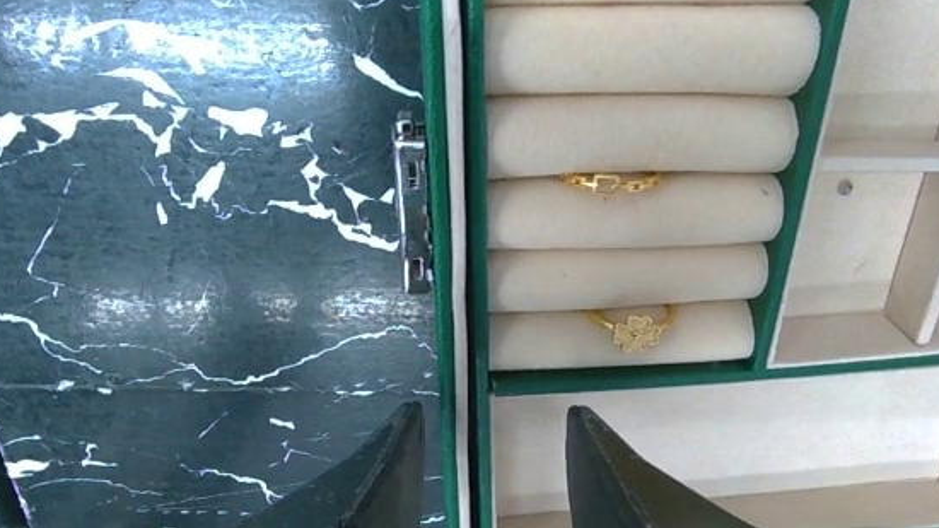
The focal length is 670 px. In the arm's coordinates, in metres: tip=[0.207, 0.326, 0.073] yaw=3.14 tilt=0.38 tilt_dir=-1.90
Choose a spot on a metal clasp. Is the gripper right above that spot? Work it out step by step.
Metal clasp: pixel (410, 204)
Where the gripper would land: (491, 402)
Gap right in the picture ≈ -0.015 m
Gap up in the picture ≈ 0.048 m
Picture right, in the arm's axes = (cos(yaw), sin(yaw)) = (cos(3.14), sin(3.14)) = (-1.000, 0.002)
Picture up, in the arm's axes = (-sin(yaw), cos(yaw)) = (-0.002, -1.000)
Move = gap right × picture right + gap up × picture up = -0.015 × (-1.000, 0.002) + 0.048 × (-0.002, -1.000) = (0.015, -0.048) m
Target = tip + move = (0.207, 0.326) + (0.015, -0.048) = (0.222, 0.278) m
Distance to move = √(0.015² + (-0.048)²) = 0.050 m
Lined up (within 0.02 m)? 0.050 ≥ 0.02, so no
